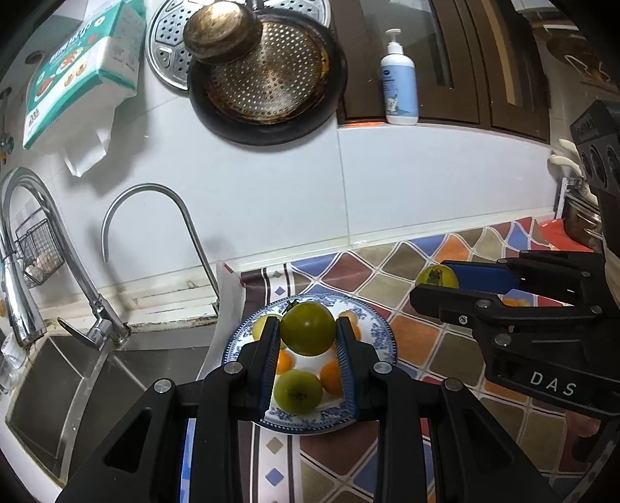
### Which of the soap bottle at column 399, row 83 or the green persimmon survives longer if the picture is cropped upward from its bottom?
The soap bottle

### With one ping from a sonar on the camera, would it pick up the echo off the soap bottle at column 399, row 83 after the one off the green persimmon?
Yes

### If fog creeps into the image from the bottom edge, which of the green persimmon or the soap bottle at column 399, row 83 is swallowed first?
The green persimmon

